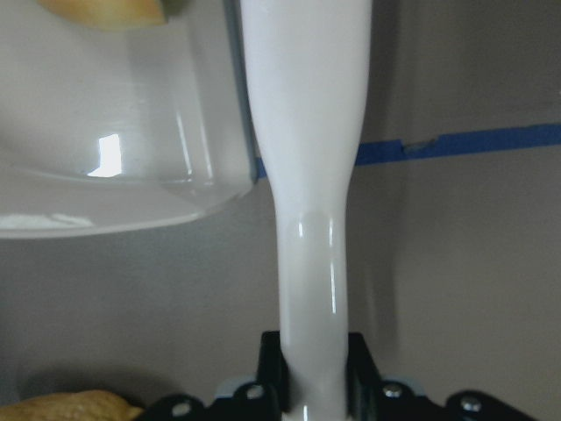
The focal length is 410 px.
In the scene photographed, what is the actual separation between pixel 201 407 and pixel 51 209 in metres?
0.109

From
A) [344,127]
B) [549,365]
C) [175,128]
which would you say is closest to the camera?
[344,127]

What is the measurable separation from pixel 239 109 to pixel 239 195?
39mm

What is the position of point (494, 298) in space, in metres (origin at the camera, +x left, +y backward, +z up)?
(-0.106, -0.204, -0.046)

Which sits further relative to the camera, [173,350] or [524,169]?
[173,350]

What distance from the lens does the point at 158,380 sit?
22.3cm

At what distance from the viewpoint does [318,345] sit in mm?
129

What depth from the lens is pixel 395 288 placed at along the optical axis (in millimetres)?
204

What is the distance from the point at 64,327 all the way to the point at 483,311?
219 millimetres

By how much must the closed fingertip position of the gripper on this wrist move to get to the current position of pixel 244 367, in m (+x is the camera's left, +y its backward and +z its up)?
(0.033, -0.060, -0.027)

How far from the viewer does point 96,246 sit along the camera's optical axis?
200 millimetres

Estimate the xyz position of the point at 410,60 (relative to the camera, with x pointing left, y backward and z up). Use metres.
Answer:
(-0.053, -0.173, 0.063)

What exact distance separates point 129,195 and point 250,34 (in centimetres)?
8.6

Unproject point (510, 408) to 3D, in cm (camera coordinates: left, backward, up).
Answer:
(-5.8, -10.4, -5.2)

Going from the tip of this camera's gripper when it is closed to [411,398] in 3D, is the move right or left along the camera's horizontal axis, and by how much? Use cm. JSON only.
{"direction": "right", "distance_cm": 2.3}

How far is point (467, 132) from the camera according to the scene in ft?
0.592

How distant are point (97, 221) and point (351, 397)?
121mm

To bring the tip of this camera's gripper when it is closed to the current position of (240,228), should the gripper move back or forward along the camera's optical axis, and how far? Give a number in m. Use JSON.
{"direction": "forward", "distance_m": 0.037}

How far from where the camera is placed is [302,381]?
0.130 m

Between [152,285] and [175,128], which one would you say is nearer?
[175,128]

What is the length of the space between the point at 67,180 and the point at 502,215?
194 millimetres

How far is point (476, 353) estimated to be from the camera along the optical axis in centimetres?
21.4

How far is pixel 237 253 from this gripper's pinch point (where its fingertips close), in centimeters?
6.5

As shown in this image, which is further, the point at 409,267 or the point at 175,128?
the point at 409,267

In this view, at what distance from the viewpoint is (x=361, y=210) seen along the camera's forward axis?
0.193 m

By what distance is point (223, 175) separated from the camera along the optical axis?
18.4 centimetres

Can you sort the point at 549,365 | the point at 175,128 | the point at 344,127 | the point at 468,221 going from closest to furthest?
the point at 344,127 < the point at 175,128 < the point at 468,221 < the point at 549,365
